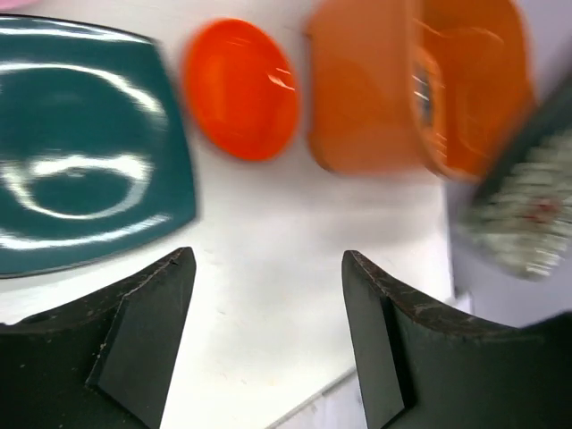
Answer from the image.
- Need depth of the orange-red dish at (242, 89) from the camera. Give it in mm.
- ~391 mm
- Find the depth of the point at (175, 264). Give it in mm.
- ~123 mm
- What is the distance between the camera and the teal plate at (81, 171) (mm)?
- ~279 mm
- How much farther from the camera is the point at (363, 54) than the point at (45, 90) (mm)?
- ~102 mm
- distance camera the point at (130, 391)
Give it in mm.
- ~88 mm
